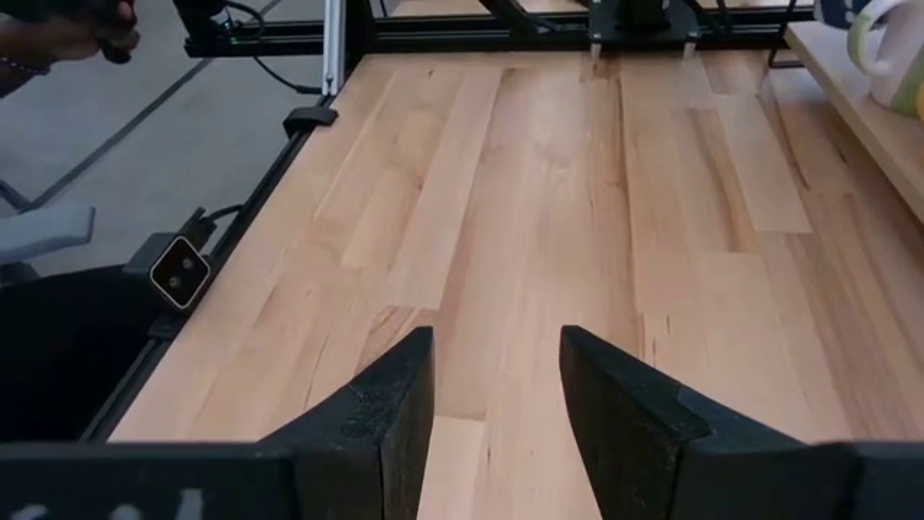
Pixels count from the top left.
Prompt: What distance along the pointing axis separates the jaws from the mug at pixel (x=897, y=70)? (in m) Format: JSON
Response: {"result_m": 0.289}

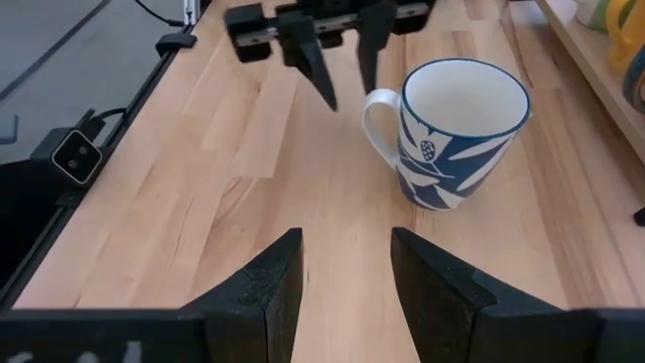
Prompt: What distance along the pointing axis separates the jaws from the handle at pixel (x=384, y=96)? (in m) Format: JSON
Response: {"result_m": 0.168}

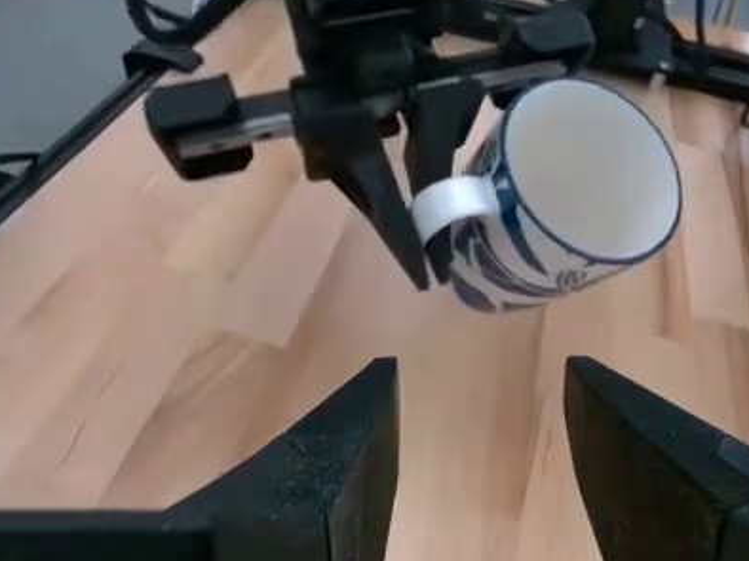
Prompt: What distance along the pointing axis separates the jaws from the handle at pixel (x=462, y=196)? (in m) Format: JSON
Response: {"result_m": 0.134}

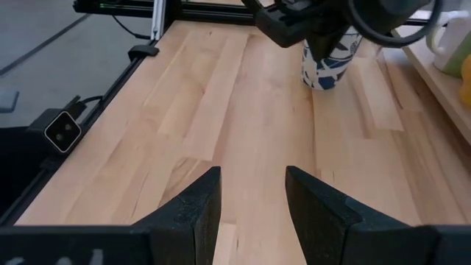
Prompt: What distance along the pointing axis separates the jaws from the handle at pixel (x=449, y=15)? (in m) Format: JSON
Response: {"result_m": 0.280}

